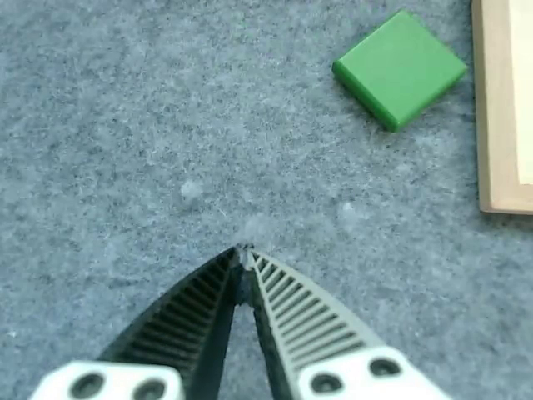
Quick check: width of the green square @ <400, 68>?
3.6 centimeters
